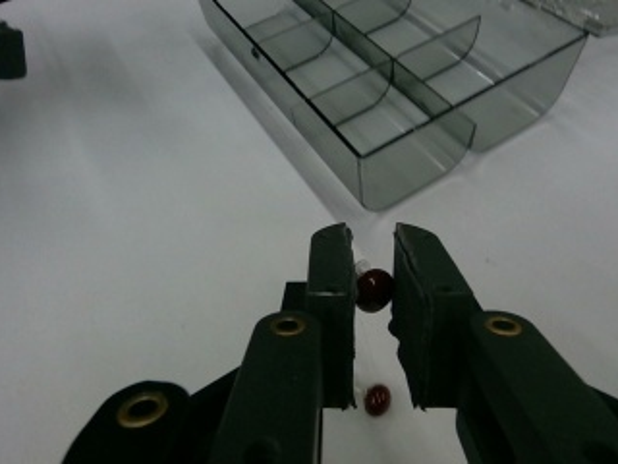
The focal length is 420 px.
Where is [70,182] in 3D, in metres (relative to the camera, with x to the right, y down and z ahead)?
(-0.127, -0.026, 0.232)

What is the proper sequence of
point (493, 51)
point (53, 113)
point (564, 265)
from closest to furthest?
point (564, 265), point (493, 51), point (53, 113)

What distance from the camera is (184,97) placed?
0.260m

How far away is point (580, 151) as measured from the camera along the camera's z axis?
19.5cm

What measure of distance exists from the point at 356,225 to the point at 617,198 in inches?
4.63

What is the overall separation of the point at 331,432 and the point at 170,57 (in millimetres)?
254

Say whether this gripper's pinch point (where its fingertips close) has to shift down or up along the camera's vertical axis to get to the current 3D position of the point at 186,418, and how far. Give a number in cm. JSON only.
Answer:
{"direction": "down", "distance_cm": 1.7}

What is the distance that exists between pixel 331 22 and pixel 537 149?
0.453 ft

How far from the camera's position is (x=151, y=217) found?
0.211 metres

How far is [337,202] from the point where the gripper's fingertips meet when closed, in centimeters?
9.1

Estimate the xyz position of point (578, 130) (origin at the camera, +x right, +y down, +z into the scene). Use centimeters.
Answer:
(13.6, -5.1, 20.3)

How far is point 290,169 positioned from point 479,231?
0.097m

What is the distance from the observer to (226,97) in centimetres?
25.4

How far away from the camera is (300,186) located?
0.209 meters

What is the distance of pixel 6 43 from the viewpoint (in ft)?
0.571

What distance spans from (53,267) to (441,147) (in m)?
0.186

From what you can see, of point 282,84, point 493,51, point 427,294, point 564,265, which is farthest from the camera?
point 493,51

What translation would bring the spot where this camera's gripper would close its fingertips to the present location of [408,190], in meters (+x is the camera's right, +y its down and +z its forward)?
(0.030, -0.026, 0.079)

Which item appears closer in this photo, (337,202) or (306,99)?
(306,99)

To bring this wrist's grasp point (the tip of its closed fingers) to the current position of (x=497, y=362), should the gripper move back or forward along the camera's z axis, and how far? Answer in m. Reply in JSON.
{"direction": "back", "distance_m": 0.058}

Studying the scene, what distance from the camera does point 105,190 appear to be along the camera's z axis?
22.6 cm

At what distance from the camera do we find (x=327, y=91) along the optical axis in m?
0.239

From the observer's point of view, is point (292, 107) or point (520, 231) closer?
point (520, 231)

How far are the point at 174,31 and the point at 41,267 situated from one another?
0.189m

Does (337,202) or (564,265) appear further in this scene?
(337,202)

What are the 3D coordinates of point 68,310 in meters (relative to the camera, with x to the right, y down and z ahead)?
(-0.104, 0.034, 0.189)

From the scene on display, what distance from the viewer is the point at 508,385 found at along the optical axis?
1.92 inches
